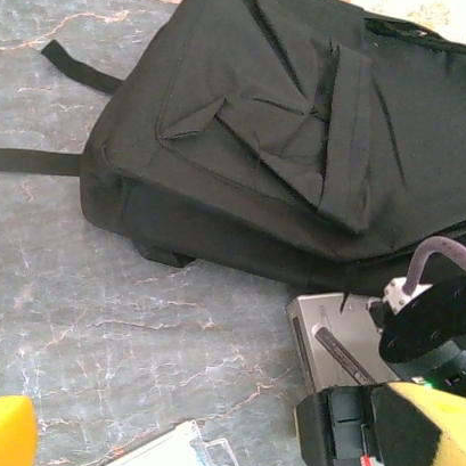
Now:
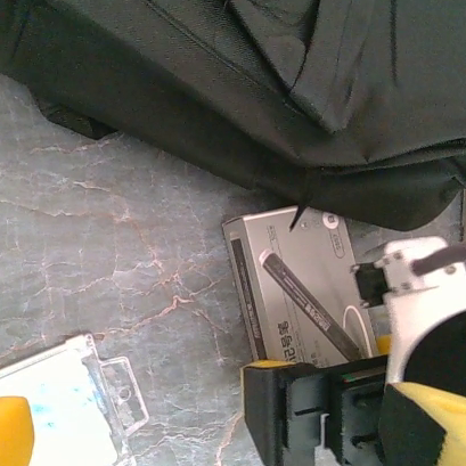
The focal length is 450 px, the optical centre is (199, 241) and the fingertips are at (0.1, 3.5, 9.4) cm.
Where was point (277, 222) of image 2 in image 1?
[327, 303]
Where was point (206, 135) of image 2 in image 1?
[262, 251]
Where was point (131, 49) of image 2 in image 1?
[198, 201]
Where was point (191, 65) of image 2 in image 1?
[242, 204]
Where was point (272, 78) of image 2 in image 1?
[303, 202]
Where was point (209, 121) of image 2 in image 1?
[261, 241]
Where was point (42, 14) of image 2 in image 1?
[139, 190]
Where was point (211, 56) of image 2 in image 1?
[255, 196]
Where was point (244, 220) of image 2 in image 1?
[298, 300]
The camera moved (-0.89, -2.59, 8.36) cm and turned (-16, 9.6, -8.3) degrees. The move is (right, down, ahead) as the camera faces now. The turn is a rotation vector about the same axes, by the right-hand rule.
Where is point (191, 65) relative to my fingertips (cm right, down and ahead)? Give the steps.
In image 1: (242, 204)
Lens distortion: small, but the parallax is too slight for a reliable depth
Estimated depth ≈ 22.7 cm
Right of the camera = (x - centre x) × depth / focal length = (191 - 199) × 22.7 / 450 = -0.4 cm
Down from the camera = (y - centre y) × depth / focal length = (65 - 241) × 22.7 / 450 = -8.9 cm
Offset = (right, down, depth) - fingertips = (-0.4, -8.9, 22.7) - (0.1, 3.5, 9.4) = (-0.5, -12.4, 13.3) cm
Is that point where the fingertips would close? no
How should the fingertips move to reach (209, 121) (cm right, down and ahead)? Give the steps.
In image 1: (261, 241)
Lens distortion: small
With the camera's turn undone = (261, 241) rotated by (16, -9.6, 8.3) degrees = (195, 117)
Disparity in x = 195 - 209 = -14 px
Pixels from centre = 195 - 199 = -4 px
Depth = (focal length × move right - pixels from centre × move ahead) / disparity = (450 × (-0.89) - (-4) × 8.36) / (-14) = (-400.5 - (-33.44)) / (-14) = -367.06 / (-14) = 26.2 cm
Right of the camera = (x - centre x) × depth / focal length = (209 - 199) × 26.2 / 450 = 0.6 cm
Down from the camera = (y - centre y) × depth / focal length = (121 - 241) × 26.2 / 450 = -7.0 cm
Offset = (right, down, depth) - fingertips = (0.6, -7.0, 26.2) - (0.1, 3.5, 9.4) = (0.5, -10.5, 16.8) cm
Is that point where the fingertips would close? no
